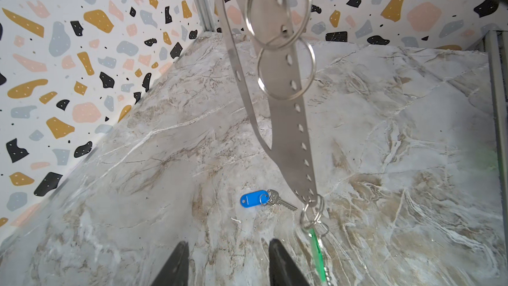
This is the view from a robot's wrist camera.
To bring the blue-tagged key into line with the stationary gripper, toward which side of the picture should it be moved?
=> Left
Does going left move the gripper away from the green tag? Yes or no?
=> Yes
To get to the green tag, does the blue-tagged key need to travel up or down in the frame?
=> Down
